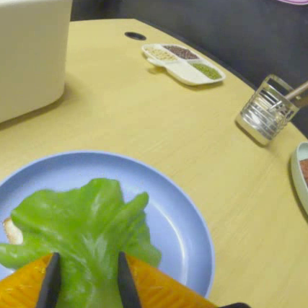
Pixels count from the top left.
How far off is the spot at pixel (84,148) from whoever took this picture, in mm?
About 260 mm from the camera.
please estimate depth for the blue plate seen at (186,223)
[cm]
About 21.3 cm.
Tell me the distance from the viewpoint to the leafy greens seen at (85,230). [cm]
14.4 cm from the camera.
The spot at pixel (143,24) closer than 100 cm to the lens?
yes
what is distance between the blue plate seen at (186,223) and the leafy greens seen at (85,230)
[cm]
Estimated: 10.4 cm.
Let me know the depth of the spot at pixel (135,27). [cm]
About 60.0 cm from the camera.
